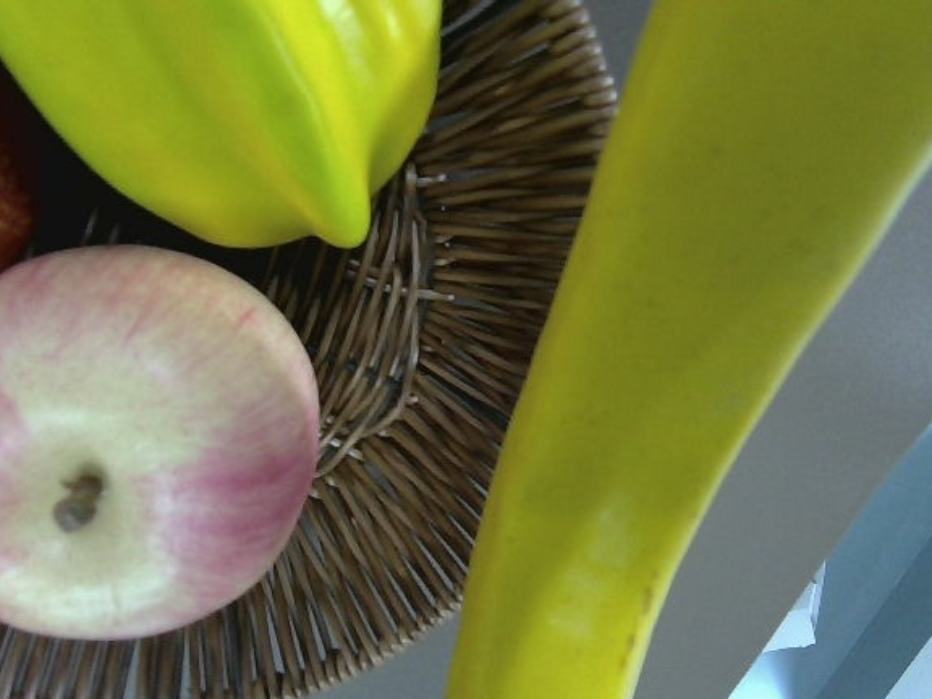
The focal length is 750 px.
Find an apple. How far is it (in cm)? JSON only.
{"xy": [115, 437], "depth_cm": 13.4}
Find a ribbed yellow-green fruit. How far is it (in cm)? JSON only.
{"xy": [228, 97], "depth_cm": 11.6}
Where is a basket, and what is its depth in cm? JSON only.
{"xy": [457, 342], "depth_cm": 20.0}
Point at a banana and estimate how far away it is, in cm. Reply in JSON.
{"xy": [617, 405], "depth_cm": 10.7}
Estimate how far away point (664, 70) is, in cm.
9.3
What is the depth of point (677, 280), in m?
0.100
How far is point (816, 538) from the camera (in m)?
0.267
